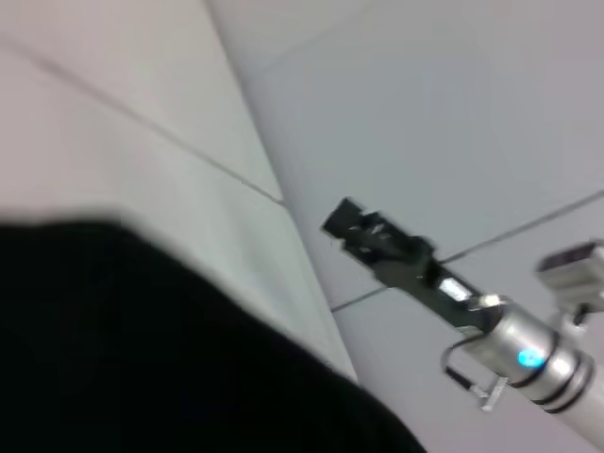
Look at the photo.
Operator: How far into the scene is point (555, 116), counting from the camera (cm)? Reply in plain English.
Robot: 75.4 cm or so.
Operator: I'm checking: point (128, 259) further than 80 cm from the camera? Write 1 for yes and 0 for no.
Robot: 0
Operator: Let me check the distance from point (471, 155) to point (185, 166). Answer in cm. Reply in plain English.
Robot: Estimated: 41.9 cm.
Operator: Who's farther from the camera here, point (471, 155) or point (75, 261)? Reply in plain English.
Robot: It's point (471, 155).
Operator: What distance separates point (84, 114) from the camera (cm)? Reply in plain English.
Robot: Approximately 41.2 cm.
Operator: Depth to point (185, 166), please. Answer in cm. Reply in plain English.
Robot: About 54.3 cm.
